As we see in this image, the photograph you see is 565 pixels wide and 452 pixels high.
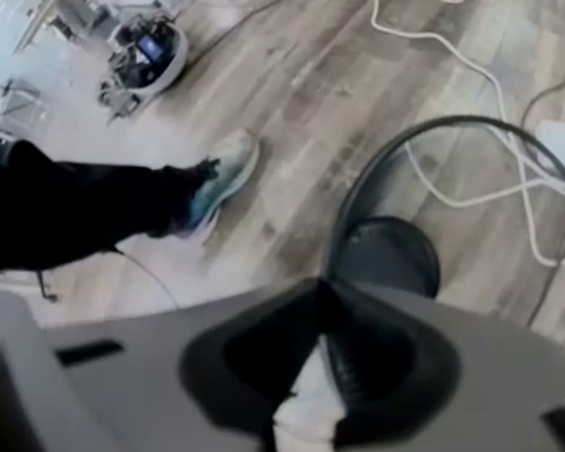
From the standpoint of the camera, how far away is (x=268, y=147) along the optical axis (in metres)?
0.49

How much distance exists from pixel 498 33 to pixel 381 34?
317 mm

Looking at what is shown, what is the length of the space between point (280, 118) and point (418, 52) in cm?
37.2

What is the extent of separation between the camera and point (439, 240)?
33.2 cm

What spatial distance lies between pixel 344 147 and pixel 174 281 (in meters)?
0.53

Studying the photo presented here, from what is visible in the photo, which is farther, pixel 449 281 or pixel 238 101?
pixel 238 101

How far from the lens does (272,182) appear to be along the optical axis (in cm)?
48.0

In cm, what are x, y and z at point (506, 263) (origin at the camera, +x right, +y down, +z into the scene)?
(37.3, 9.2, 27.6)

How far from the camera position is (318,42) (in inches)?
18.05

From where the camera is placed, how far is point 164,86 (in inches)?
26.26

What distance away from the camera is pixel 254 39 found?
0.56 m

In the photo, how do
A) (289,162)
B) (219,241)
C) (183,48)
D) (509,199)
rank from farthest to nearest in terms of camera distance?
(183,48)
(219,241)
(289,162)
(509,199)

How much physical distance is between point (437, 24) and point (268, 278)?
735mm

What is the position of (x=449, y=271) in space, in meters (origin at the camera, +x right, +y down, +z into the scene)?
(0.277, 0.093, 0.322)

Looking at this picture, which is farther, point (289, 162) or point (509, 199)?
point (289, 162)

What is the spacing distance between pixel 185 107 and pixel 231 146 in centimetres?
33.2

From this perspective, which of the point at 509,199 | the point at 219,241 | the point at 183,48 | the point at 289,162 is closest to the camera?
the point at 509,199

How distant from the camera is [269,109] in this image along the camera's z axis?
0.50 meters

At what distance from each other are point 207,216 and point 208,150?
188 millimetres

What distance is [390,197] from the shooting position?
37.2cm

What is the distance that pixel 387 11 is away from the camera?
0.38m

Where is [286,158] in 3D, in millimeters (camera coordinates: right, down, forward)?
(6, -145, 470)

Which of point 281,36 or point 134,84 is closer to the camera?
point 281,36
